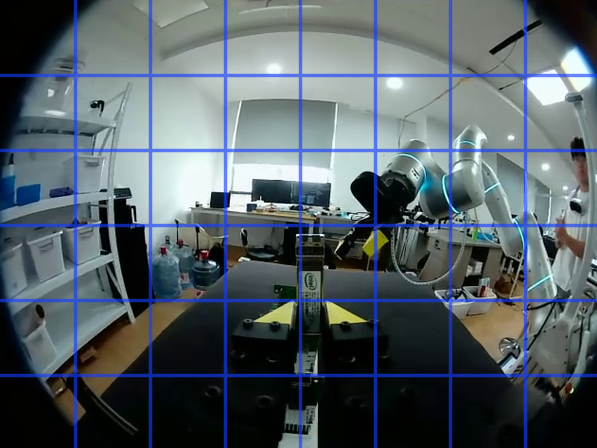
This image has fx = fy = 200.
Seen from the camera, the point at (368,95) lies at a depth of 2.3m.
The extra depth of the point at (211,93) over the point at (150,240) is 0.7m.
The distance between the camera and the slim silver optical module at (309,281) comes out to 0.1m.
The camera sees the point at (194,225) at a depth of 1.9m.
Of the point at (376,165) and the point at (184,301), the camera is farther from the point at (376,165).
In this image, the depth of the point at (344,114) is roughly 2.8m.
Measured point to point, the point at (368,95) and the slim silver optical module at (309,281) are 3.1m apart.
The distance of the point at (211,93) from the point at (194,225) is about 2.2m.
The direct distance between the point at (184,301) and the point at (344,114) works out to 3.3m.
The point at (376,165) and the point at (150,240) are 3.3m apart.
